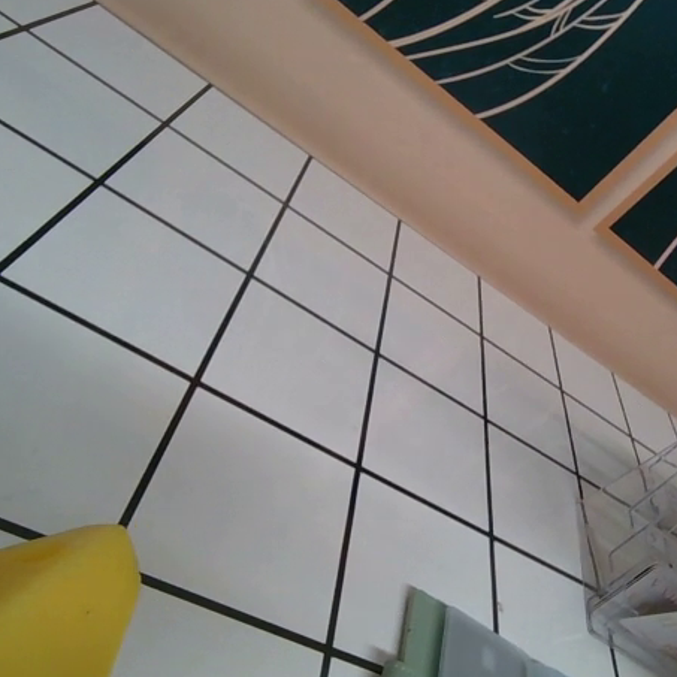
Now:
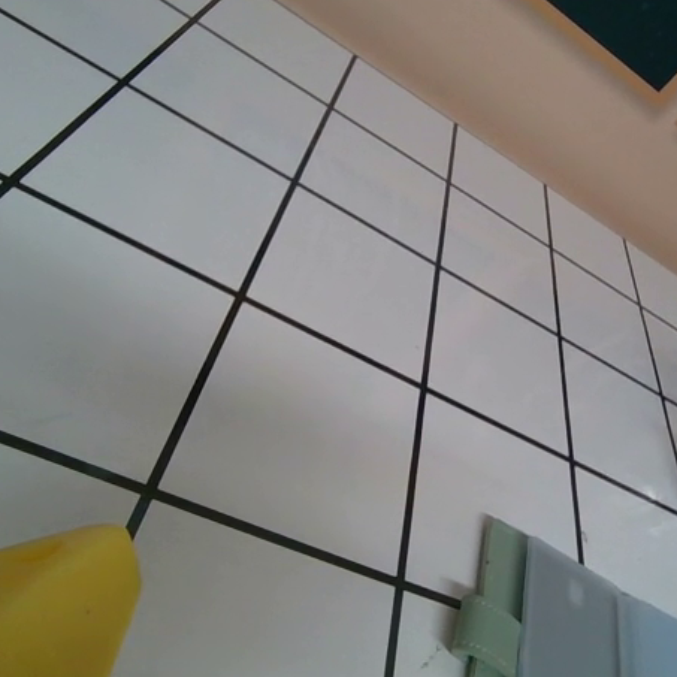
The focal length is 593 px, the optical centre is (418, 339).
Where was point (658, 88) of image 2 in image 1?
[578, 200]
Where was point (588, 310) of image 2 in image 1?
[513, 394]
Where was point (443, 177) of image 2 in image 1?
[385, 269]
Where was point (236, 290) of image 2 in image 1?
[192, 376]
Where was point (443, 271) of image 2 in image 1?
[381, 358]
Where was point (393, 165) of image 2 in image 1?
[340, 258]
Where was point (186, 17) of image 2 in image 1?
[158, 121]
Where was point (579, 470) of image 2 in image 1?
[497, 544]
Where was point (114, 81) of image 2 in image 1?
[90, 181]
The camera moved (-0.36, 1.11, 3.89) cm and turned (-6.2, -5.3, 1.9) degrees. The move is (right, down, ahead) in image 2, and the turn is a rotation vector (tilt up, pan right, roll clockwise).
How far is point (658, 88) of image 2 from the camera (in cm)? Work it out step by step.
In image 1: (578, 200)
Lens distortion: small
Without the rotation = (578, 200) rotated by (6.2, 5.3, -1.9) degrees = (639, 118)
Parallax in y = 118 − 88 = 30 px
Pixels from centre = 118 − 339 = -221 px
Depth = (focal length × move down − pixels from centre × move ahead) / parallax = (593 × 1.11 − (-221) × 3.89) / 30 = (658.23 − (-859.69)) / 30 = 1517.92 / 30 = 50.6 cm
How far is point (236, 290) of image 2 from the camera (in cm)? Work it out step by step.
In image 1: (192, 376)
Lens distortion: small
Without the rotation = (192, 376) rotated by (6.2, 5.3, -1.9) degrees = (253, 318)
Parallax in y = 318 − 290 = 28 px
Pixels from centre = 318 − 339 = -21 px
Depth = (focal length × move down − pixels from centre × move ahead) / parallax = (593 × 1.11 − (-21) × 3.89) / 28 = (658.23 − (-81.69)) / 28 = 739.92 / 28 = 26.4 cm
